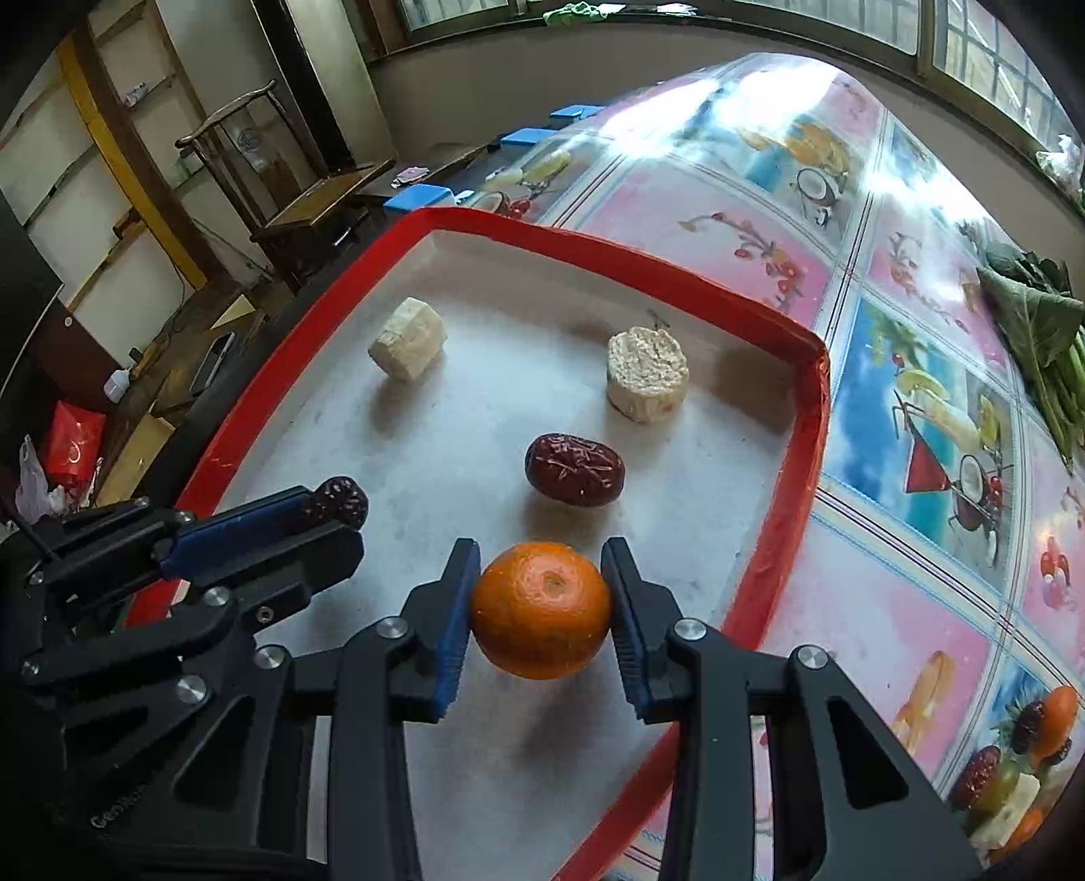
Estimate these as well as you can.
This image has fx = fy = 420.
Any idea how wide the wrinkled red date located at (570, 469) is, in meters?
About 0.021 m, judging by the image.
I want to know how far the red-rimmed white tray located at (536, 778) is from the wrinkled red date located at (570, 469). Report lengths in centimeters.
I get 10.1 cm.
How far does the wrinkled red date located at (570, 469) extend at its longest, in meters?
around 0.031 m
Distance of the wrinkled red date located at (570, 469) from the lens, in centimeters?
Close to 12.6 cm.
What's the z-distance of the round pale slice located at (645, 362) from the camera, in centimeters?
Its depth is about 13.6 cm.
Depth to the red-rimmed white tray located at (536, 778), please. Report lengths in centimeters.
The depth is 10.0 cm.
